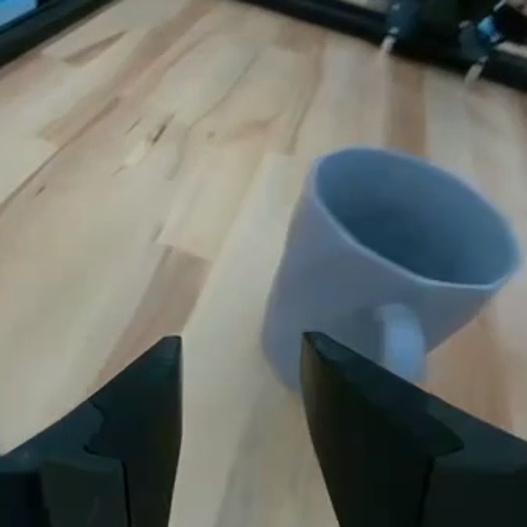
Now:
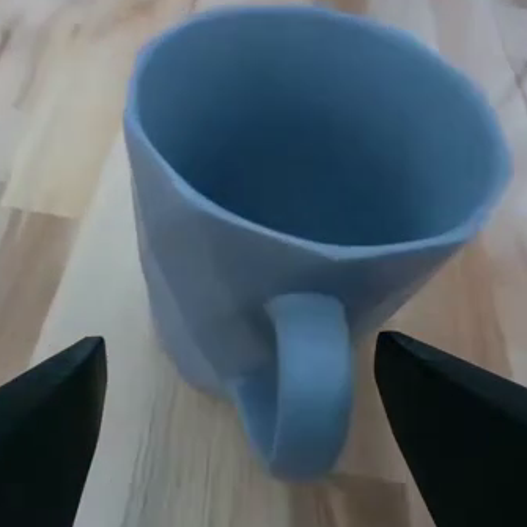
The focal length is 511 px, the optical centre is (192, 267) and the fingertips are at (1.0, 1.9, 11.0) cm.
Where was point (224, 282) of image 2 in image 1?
[353, 293]
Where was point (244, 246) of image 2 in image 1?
[367, 270]
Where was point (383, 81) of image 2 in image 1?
[447, 206]
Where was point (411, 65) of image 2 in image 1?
[466, 200]
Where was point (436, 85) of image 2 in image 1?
[480, 215]
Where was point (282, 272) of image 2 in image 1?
[386, 290]
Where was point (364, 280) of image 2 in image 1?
[432, 304]
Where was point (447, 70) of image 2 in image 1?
[486, 204]
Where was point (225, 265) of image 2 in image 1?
[352, 282]
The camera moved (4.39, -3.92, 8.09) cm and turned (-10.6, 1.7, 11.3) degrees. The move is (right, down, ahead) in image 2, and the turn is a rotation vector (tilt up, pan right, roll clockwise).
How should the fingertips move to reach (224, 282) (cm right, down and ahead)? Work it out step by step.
In image 1: (353, 293)
Lens distortion: small
Without the rotation = (353, 293) rotated by (10.6, -1.7, -11.3) degrees = (331, 168)
Disparity in y = 168 - 282 = -114 px
Pixels from centre = 168 - 267 = -99 px
Depth = (focal length · move down - pixels from centre · move ahead) / disparity = (511 · (-3.92) - (-99) · 8.09) / (-114) = (-2003.12 - (-800.91)) / (-114) = -1202.21 / (-114) = 10.5 cm
Right of the camera = (x - centre x) · depth / focal length = (224 - 192) · 10.5 / 511 = 0.7 cm
Down from the camera = (y - centre y) · depth / focal length = (282 - 267) · 10.5 / 511 = 0.3 cm
From the fingertips = (right, down, depth) - fingertips = (0.7, 0.3, 10.5) - (1.0, 1.9, 11.0) = (-0.3, -1.6, -0.5) cm
Between the fingers? maybe
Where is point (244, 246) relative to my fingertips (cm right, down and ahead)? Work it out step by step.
In image 1: (367, 270)
Lens distortion: small
Without the rotation = (367, 270) rotated by (10.6, -1.7, -11.3) degrees = (342, 142)
Disparity in y = 142 - 246 = -104 px
Pixels from centre = 142 - 267 = -125 px
Depth = (focal length · move down - pixels from centre · move ahead) / disparity = (511 · (-3.92) - (-125) · 8.09) / (-104) = (-2003.12 - (-1011.25)) / (-104) = -991.87 / (-104) = 9.5 cm
Right of the camera = (x - centre x) · depth / focal length = (244 - 192) · 9.5 / 511 = 1.0 cm
Down from the camera = (y - centre y) · depth / focal length = (246 - 267) · 9.5 / 511 = -0.4 cm
From the fingertips = (right, down, depth) - fingertips = (1.0, -0.4, 9.5) - (1.0, 1.9, 11.0) = (0.0, -2.3, -1.5) cm
Between the fingers? no
